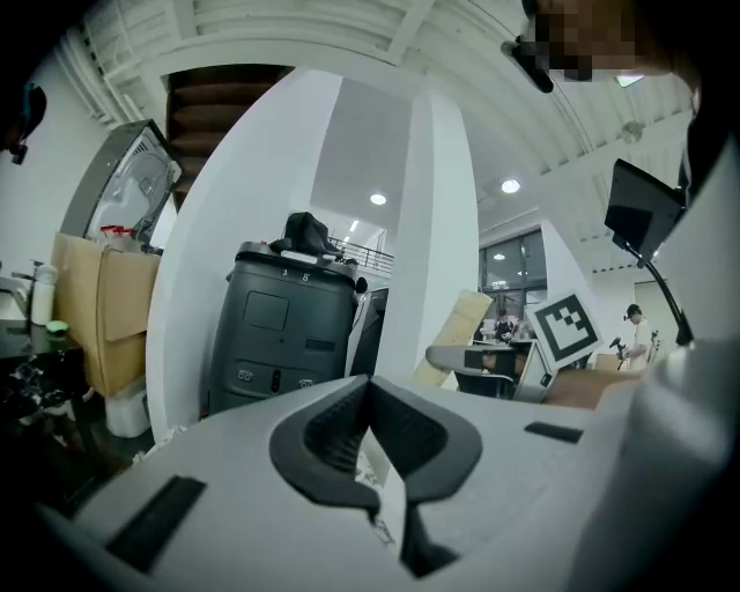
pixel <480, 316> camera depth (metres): 0.200
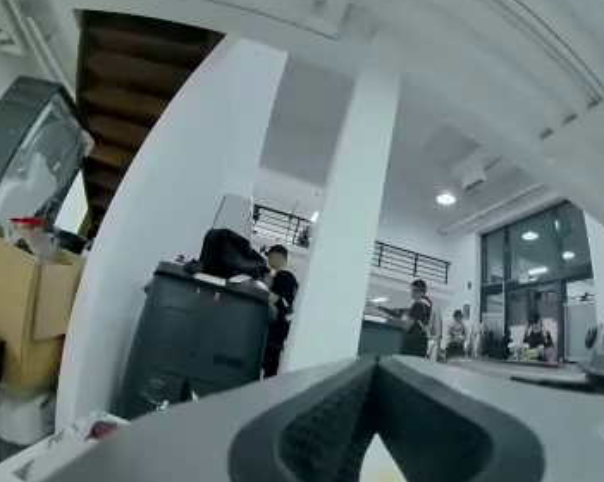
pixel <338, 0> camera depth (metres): 1.046
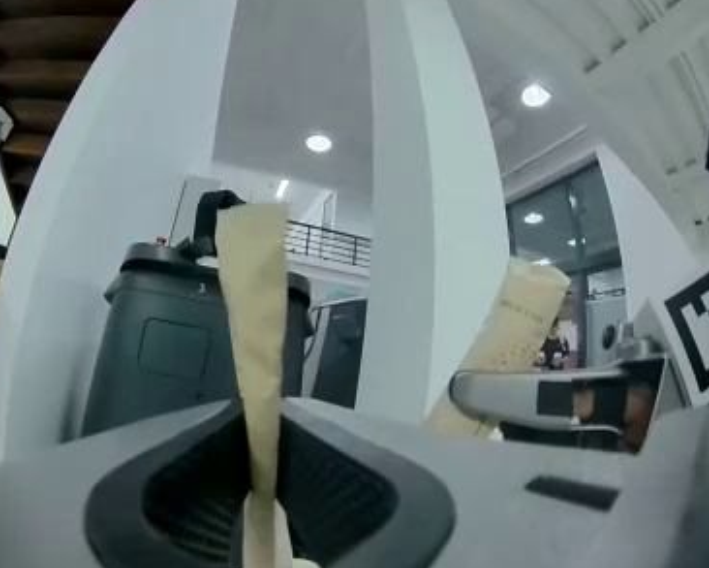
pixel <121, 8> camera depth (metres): 0.801
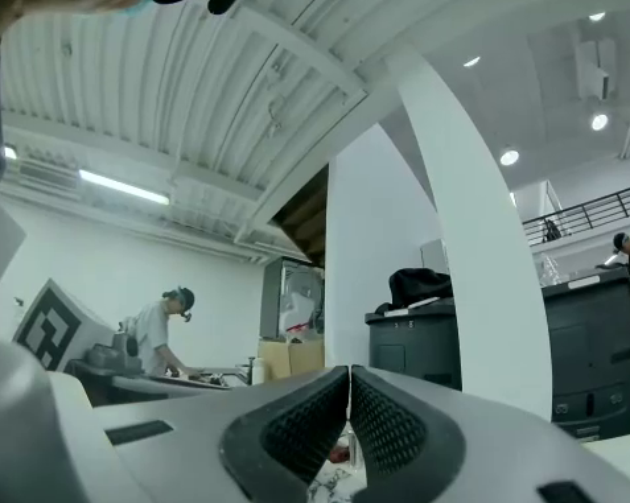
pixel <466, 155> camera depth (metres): 0.464
